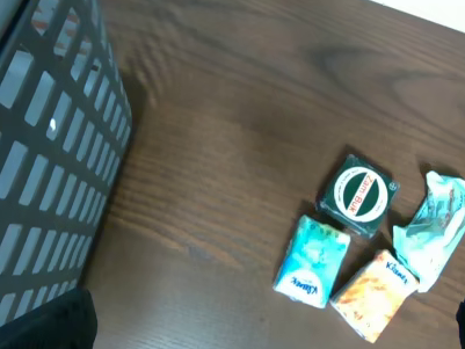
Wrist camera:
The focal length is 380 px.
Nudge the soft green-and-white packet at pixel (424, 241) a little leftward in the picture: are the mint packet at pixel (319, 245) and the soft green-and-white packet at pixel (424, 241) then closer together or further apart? closer together
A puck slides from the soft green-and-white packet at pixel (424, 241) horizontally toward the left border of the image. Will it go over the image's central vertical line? yes
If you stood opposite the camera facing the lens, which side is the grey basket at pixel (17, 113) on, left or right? right
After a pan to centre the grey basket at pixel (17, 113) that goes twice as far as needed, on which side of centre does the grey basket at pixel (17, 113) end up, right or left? right
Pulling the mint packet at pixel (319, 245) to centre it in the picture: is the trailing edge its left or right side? right
